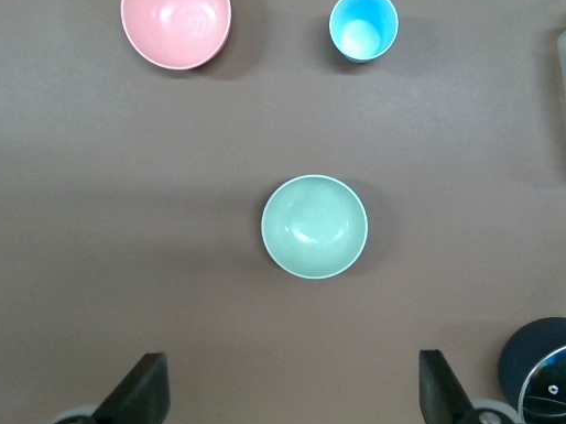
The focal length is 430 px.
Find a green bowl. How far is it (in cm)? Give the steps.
Location: (314, 218)
Edges: (261, 226), (367, 226)
Span in the image = 367 - 261 = 106 px
Actual span: about 14.0 cm
Depth = focal length * actual span / span in the image = 430 * 14.0 / 106 = 56.8 cm
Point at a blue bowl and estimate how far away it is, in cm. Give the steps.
Location: (362, 18)
Edges: (339, 0), (388, 48)
Span in the image = sqrt((388 - 339)^2 + (48 - 0)^2) = 69 px
Actual span: about 8.2 cm
Depth = focal length * actual span / span in the image = 430 * 8.2 / 69 = 51.1 cm
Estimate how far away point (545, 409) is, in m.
0.535
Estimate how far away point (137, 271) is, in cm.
61.2
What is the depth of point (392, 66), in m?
0.558
